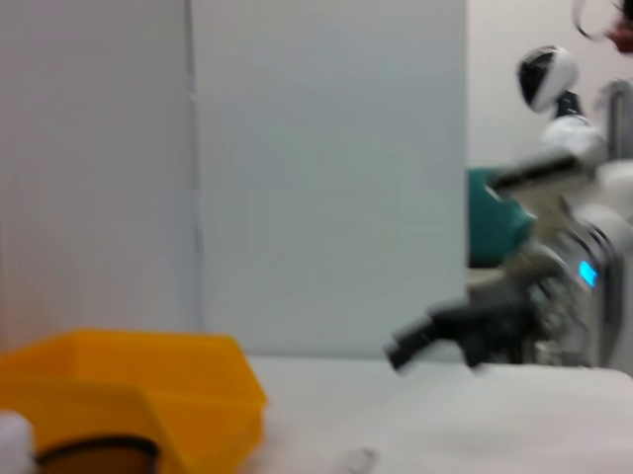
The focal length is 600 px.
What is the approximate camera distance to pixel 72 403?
1.507ft

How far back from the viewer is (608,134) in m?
1.960

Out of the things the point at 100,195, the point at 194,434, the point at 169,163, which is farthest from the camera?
the point at 169,163

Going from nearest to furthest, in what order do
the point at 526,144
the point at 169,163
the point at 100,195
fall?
the point at 100,195, the point at 169,163, the point at 526,144

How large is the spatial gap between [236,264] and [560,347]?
141.7cm

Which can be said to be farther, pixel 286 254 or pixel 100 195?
pixel 286 254

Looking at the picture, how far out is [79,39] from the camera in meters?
0.651

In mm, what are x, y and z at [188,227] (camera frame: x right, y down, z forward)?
(-178, -17, 889)

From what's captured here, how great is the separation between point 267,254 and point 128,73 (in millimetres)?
318

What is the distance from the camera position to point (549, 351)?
2058 mm

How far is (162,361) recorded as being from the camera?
57.8 cm

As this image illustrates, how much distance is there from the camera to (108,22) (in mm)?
703

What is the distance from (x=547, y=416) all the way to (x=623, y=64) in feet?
6.776

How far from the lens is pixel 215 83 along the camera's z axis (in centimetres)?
88.9

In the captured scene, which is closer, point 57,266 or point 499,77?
point 57,266

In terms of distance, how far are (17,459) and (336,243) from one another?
673 millimetres

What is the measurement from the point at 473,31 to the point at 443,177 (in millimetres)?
1833

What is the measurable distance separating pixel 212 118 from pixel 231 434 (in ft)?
1.754

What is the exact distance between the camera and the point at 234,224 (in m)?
0.908

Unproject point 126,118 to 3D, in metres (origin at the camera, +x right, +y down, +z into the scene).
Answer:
(-0.222, -0.146, 0.734)

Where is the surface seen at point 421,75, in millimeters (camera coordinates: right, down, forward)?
(150, -220, 811)

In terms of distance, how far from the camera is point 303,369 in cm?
84.1

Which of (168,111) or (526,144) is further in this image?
(526,144)
